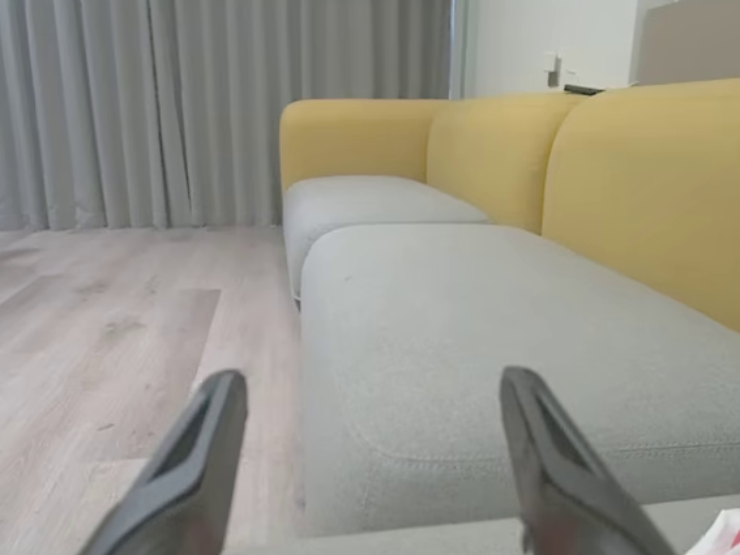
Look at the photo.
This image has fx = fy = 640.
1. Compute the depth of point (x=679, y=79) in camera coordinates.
About 163 cm.
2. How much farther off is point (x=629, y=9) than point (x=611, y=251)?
About 51 cm.
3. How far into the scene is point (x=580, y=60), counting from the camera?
About 209 cm.
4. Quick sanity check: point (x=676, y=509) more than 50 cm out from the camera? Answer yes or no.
No.
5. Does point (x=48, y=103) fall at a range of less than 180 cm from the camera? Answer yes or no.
No.
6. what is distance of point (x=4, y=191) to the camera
About 339 cm.
